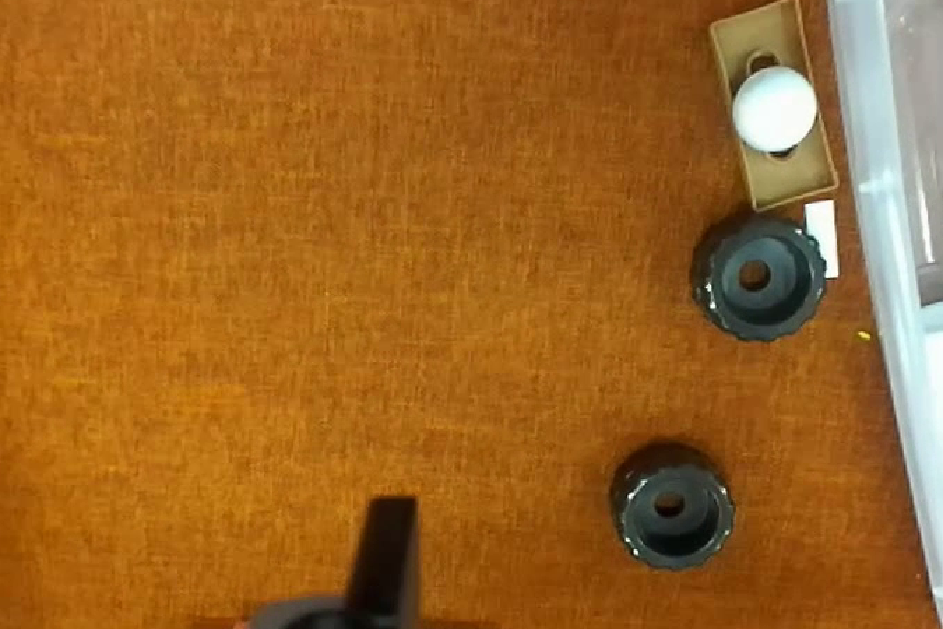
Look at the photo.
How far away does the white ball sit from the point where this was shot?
45.4 cm

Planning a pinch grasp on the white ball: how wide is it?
3.7 cm

